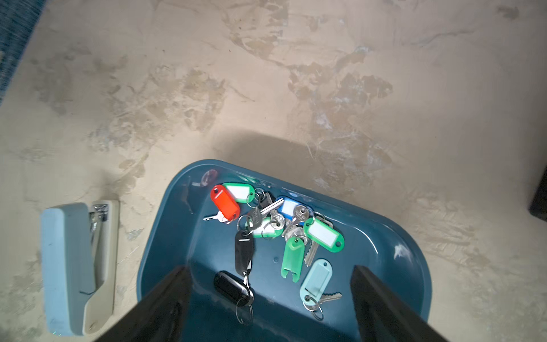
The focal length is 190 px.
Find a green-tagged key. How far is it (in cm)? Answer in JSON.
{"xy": [318, 230], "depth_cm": 22.0}
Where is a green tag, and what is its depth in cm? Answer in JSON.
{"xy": [293, 255], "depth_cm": 22.6}
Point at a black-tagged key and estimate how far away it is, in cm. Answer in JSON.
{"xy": [244, 236], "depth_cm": 23.6}
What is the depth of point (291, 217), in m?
0.231
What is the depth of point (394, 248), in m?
0.182
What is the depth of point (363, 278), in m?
0.086
